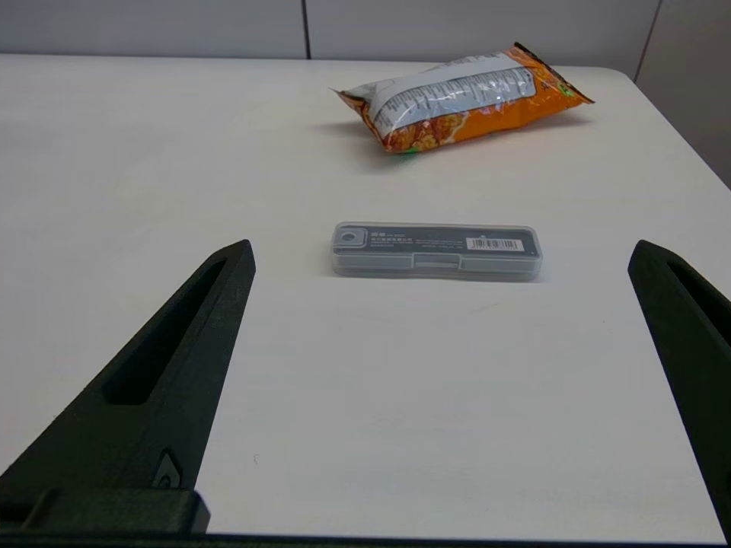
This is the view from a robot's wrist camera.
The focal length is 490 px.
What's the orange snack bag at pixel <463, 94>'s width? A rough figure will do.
8 cm

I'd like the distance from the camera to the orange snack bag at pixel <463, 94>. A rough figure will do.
44 cm

